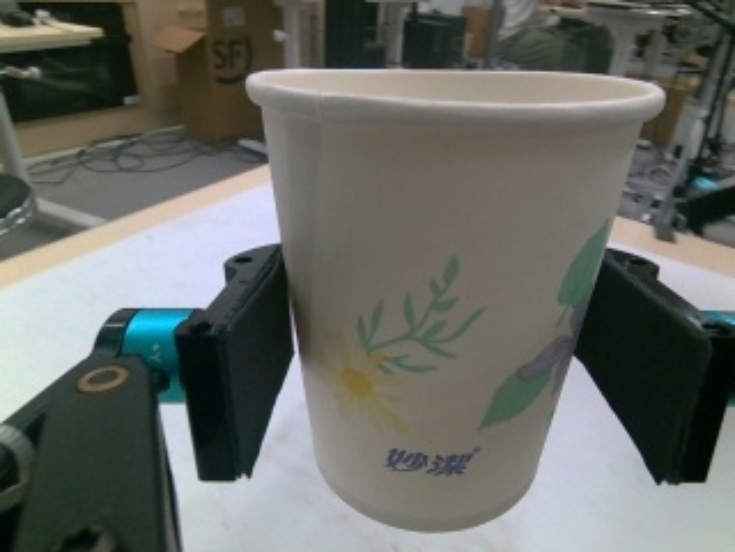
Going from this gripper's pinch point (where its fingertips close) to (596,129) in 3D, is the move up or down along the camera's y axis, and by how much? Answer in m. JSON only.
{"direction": "up", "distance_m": 0.025}

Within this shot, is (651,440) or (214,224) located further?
(214,224)

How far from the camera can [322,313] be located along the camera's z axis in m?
0.07

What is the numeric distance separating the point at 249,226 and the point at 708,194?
0.35 meters

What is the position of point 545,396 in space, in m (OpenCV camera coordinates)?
(0.030, 0.020, 0.083)

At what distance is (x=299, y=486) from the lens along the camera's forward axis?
235mm

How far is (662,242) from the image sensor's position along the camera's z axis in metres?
0.50

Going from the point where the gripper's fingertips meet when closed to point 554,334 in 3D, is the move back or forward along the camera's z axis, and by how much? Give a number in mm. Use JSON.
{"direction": "back", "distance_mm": 40}

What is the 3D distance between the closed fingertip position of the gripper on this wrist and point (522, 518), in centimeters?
16.2

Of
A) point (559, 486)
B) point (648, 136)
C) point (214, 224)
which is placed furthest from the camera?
point (648, 136)

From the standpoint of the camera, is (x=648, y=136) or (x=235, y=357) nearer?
(x=235, y=357)

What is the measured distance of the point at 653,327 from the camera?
7.3cm

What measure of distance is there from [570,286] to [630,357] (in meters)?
0.02

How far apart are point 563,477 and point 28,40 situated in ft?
4.93

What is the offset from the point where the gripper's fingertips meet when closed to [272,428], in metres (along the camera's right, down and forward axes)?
(-0.064, 0.072, 0.150)

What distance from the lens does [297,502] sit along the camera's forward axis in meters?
0.23

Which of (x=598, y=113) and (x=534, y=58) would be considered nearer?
(x=598, y=113)

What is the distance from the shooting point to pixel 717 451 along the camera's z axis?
0.853 ft

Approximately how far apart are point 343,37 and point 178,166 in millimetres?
1256

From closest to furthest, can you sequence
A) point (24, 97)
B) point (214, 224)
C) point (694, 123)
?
point (214, 224), point (694, 123), point (24, 97)

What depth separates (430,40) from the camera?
3.68 meters

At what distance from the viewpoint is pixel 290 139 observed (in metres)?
0.07

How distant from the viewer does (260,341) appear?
79 millimetres

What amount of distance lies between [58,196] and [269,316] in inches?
87.49

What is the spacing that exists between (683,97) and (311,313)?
11.197 ft

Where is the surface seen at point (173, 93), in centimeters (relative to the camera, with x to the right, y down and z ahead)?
(-103.1, -97.3, 269.4)

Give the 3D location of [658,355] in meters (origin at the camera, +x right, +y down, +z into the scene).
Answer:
(0.043, 0.012, 0.071)
